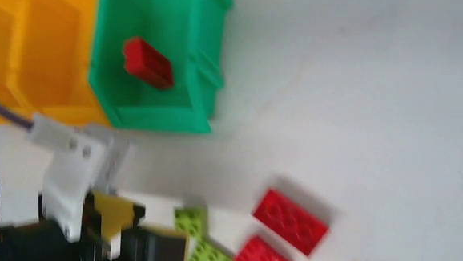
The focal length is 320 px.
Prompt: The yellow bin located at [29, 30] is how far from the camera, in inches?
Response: 14.7 in.

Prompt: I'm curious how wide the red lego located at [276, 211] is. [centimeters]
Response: 3.1 cm.

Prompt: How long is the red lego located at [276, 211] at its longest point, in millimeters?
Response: 61 mm.

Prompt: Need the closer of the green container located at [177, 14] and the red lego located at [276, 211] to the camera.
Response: The red lego.

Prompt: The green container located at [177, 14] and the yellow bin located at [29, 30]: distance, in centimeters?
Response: 17.9 cm.

